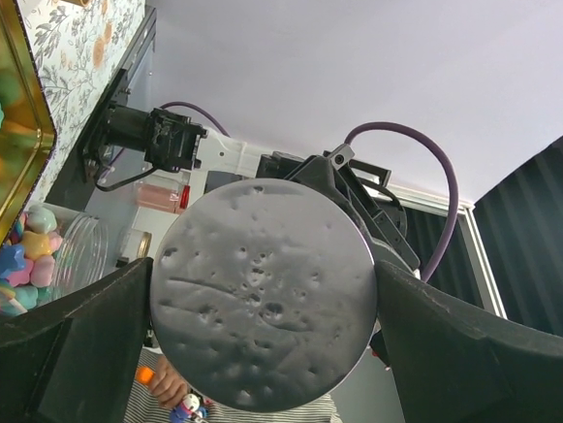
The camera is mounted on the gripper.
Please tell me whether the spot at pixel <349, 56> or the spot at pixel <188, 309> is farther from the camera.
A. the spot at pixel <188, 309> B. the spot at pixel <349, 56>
B
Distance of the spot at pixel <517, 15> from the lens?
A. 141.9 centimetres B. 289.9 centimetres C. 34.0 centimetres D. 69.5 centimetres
D
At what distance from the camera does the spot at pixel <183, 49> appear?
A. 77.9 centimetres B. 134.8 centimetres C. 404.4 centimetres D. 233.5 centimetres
A
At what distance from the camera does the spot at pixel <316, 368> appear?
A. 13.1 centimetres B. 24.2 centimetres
A
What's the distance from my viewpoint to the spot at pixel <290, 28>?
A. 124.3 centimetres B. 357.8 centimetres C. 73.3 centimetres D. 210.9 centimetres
C
